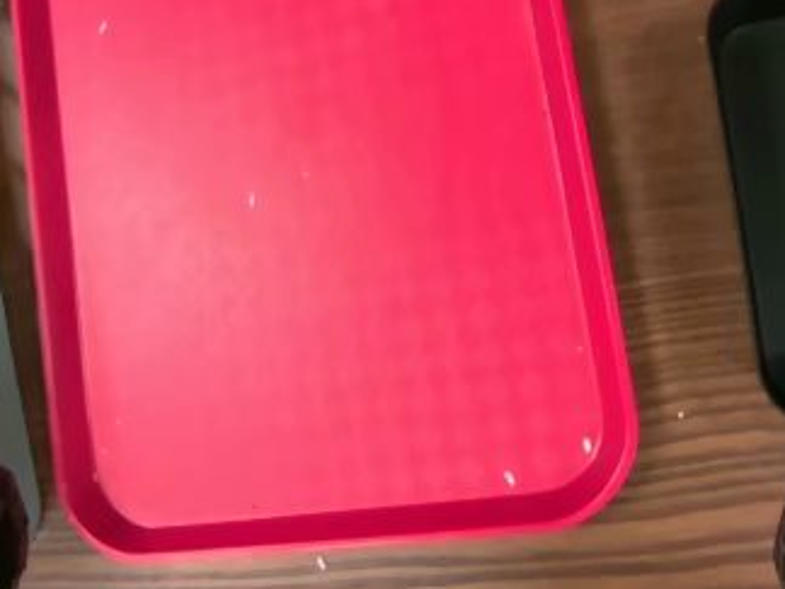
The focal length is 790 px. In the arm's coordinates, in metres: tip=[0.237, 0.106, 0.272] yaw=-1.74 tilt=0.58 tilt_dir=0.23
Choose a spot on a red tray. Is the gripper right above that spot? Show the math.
Red tray: pixel (340, 362)
Spot straight below the gripper: (553, 354)
Error right in the image ≈ -0.106 m
Error up in the image ≈ -0.006 m
Image right, in the arm's axes = (cos(yaw), sin(yaw)) = (cos(-1.74), sin(-1.74)) = (-0.168, -0.986)
Image up, in the arm's axes = (-sin(yaw), cos(yaw)) = (0.986, -0.168)
Move = error right × image right + error up × image up = -0.106 × (-0.168, -0.986) + (-0.006) × (0.986, -0.168) = (0.012, 0.106) m
Goal = tip + move = (0.237, 0.106) + (0.012, 0.106) = (0.249, 0.212) m
Distance to move = √(0.012² + 0.106²) = 0.107 m
Lined up (within 0.02 m)? 0.107 ≥ 0.02, so no
